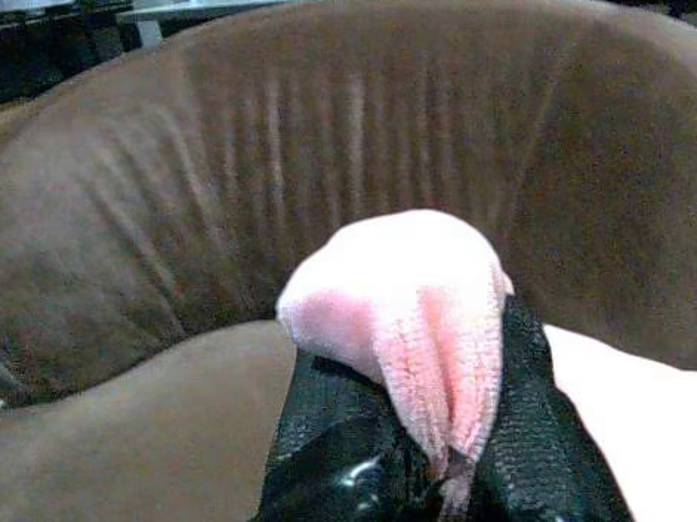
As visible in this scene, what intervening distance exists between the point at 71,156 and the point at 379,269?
0.690 metres

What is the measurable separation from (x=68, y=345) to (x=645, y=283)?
576mm

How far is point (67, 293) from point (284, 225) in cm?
24.8

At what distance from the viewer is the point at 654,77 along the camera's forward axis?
493mm

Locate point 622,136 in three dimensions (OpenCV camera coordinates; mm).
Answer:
(228, -103, 494)

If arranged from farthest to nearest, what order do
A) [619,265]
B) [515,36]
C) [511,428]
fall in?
[515,36]
[619,265]
[511,428]

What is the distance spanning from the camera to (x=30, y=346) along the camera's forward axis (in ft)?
2.113

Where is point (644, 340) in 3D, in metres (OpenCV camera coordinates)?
(0.216, 0.058, 0.433)

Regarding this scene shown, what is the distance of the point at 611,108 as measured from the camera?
0.512m

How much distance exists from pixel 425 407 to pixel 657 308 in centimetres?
42.0

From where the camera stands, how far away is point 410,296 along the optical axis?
2.48 inches

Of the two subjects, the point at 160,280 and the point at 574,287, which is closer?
the point at 574,287

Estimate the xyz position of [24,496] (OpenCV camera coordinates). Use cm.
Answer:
(-27.7, 20.1, 52.6)

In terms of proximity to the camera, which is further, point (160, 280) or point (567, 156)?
point (160, 280)

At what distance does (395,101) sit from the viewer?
0.665m

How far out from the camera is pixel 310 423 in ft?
0.208

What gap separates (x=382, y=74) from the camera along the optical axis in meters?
0.673

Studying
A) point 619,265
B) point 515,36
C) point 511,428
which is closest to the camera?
point 511,428

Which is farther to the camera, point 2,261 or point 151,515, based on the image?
point 2,261

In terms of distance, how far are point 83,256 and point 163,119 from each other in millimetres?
183

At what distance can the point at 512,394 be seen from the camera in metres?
0.064

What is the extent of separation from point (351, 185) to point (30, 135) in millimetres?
356

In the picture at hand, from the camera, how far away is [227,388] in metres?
0.632
